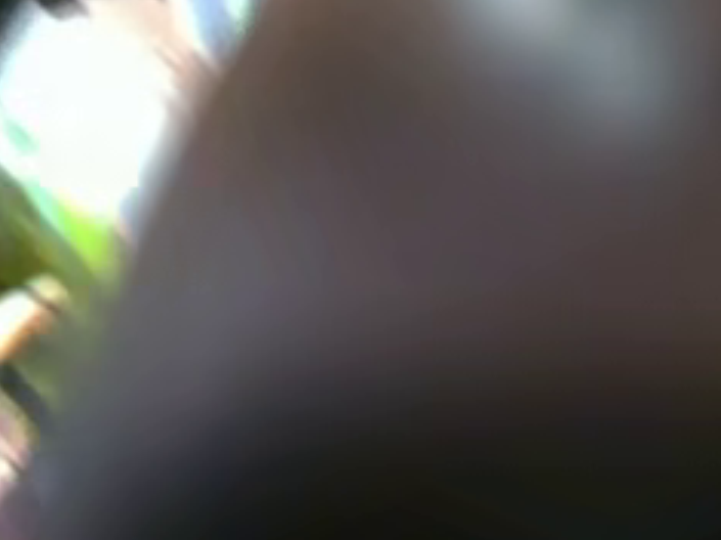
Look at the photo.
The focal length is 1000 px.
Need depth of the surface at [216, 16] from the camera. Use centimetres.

113.7cm.

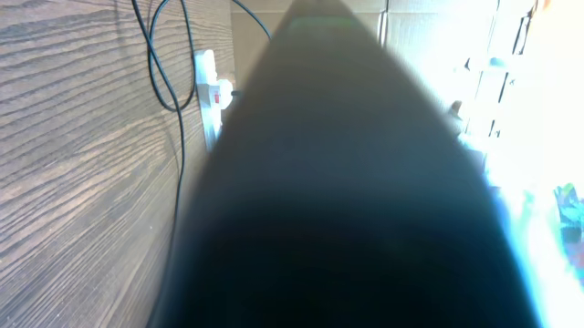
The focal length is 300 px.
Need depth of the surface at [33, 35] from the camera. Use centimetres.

21.7cm.

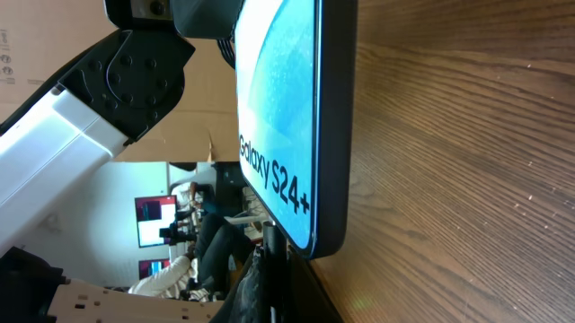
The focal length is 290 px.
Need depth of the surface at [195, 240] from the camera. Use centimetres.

224.3cm.

